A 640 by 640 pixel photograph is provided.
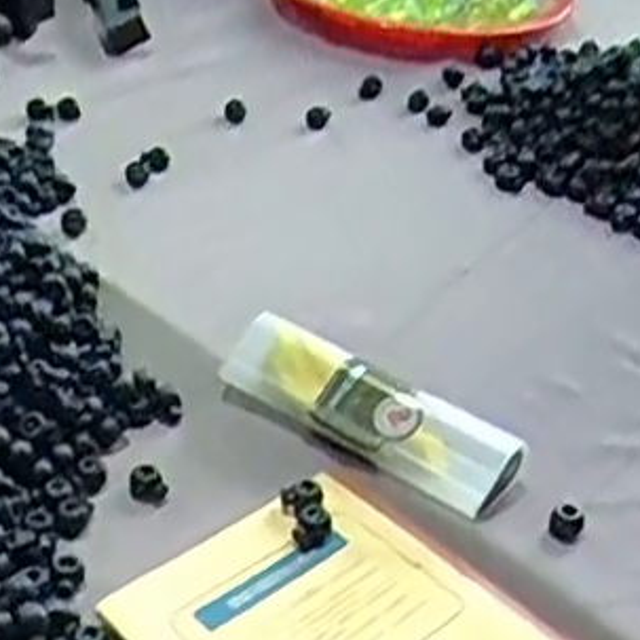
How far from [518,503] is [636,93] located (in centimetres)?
41.3

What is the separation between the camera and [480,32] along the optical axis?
41.14 inches

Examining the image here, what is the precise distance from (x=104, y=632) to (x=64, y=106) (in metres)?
0.485

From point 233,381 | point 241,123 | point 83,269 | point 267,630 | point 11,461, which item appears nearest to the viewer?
point 267,630

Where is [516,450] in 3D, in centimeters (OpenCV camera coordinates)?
(9.0, 6.0, 56.9)

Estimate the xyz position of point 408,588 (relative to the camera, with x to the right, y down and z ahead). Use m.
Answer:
(0.038, 0.116, 0.529)

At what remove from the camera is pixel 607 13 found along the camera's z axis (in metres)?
1.303

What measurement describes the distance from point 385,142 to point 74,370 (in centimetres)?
35.4

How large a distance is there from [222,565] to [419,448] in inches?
4.65

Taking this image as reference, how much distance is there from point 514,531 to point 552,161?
0.386 meters

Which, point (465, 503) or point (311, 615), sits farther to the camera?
point (465, 503)

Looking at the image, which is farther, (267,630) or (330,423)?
(330,423)

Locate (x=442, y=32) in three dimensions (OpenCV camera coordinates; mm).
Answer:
(100, -237, 1052)

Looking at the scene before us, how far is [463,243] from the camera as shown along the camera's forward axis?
79.7 centimetres

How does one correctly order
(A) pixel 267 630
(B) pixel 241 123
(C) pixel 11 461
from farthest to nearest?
1. (B) pixel 241 123
2. (C) pixel 11 461
3. (A) pixel 267 630

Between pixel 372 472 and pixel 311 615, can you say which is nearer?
pixel 311 615

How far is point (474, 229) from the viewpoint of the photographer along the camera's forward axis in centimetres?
80.5

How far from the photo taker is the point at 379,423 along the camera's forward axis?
0.592 metres

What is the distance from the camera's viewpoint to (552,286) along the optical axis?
0.756 metres

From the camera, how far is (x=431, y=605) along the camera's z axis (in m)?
0.522

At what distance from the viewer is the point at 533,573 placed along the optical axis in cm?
54.1

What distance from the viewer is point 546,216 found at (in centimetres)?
82.8

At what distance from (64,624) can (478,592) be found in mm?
177
